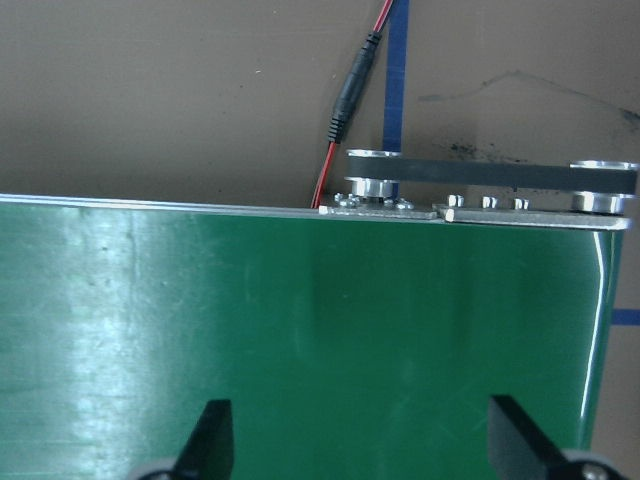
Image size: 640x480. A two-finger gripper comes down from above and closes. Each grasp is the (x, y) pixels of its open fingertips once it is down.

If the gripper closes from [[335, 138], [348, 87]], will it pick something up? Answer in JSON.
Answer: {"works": false, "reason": "too_narrow"}

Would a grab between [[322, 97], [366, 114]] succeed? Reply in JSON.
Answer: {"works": true}

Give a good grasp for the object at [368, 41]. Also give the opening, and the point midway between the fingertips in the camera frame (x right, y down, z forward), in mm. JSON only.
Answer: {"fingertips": [[311, 106], [368, 129]], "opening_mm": 33, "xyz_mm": [9, -66, 251]}

